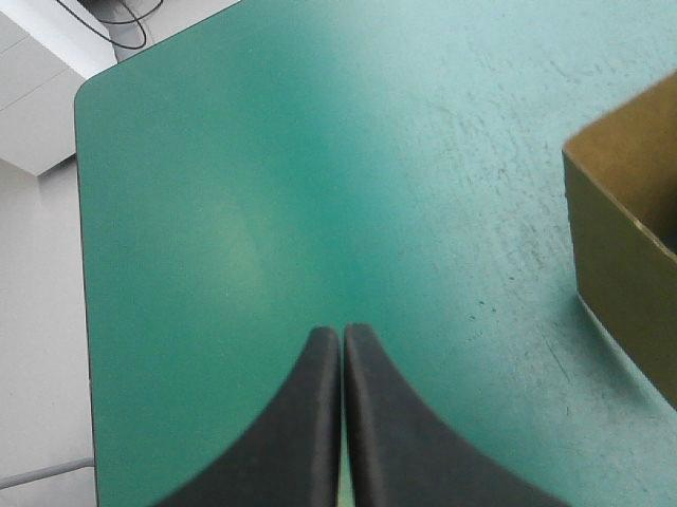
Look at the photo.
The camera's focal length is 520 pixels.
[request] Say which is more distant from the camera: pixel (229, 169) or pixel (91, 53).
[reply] In terms of distance to the camera, between pixel (229, 169) and pixel (91, 53) the larger belongs to pixel (91, 53).
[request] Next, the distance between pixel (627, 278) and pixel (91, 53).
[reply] Pixel (627, 278) and pixel (91, 53) sit about 192.7cm from each other.
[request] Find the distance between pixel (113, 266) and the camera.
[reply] Pixel (113, 266) has a depth from the camera of 54.4cm.
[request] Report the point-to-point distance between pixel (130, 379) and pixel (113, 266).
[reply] The distance from pixel (130, 379) to pixel (113, 266) is 12.1cm.
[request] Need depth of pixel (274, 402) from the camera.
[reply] The camera sees pixel (274, 402) at a depth of 8.5cm.
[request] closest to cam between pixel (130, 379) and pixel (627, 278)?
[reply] Of the two, pixel (130, 379) and pixel (627, 278), the one nearest the camera is pixel (627, 278).
